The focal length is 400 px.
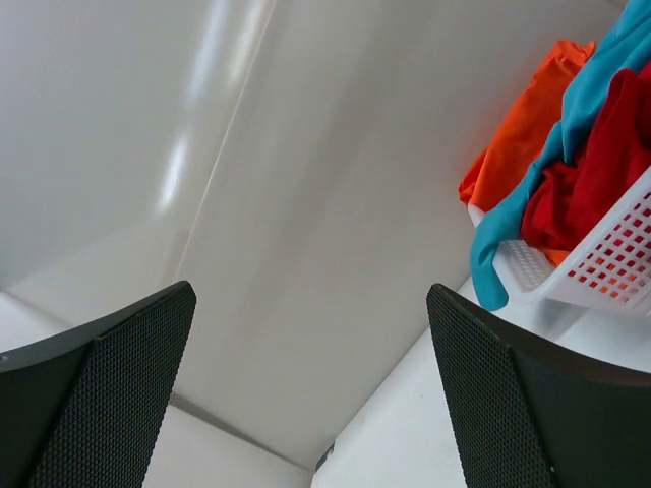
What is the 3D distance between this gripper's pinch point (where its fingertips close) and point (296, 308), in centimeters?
74.1

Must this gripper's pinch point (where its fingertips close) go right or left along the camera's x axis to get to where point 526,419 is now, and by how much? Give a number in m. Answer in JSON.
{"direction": "right", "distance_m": 0.046}

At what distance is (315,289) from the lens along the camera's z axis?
84.9cm

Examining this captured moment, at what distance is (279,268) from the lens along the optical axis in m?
0.84

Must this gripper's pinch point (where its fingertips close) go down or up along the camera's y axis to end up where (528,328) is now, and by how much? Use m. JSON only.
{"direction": "down", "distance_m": 0.086}

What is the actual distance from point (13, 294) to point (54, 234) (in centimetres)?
28.4

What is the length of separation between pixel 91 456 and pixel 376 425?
815mm

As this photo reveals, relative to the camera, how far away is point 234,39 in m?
0.68

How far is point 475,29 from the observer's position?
1.970ft

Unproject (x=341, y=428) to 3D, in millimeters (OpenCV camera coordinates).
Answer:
(39, 452, 1004)

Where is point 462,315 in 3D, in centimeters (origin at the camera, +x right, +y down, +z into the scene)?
(4.0, 1.9, 11.5)

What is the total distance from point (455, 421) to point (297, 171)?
0.66 m

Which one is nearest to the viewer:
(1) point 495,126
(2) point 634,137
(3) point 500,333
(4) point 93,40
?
(3) point 500,333

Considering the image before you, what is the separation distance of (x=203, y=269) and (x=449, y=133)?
58.2cm

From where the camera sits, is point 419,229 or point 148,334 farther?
point 419,229

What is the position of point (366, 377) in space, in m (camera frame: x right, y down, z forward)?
(0.095, 0.296, 0.922)

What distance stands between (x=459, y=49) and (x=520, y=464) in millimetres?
664

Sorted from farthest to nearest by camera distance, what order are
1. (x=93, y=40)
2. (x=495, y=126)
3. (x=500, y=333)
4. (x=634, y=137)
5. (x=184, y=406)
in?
1. (x=184, y=406)
2. (x=93, y=40)
3. (x=495, y=126)
4. (x=634, y=137)
5. (x=500, y=333)

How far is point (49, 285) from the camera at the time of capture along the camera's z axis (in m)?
1.04

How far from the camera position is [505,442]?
0.289 feet

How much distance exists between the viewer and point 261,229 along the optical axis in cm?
81.6

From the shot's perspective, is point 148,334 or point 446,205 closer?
point 148,334

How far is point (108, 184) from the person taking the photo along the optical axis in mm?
860

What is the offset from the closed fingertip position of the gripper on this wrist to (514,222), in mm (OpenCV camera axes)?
(230, -50, 321)

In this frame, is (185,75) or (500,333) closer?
(500,333)

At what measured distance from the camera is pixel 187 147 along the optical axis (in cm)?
77.9

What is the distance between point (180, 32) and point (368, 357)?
0.75 m
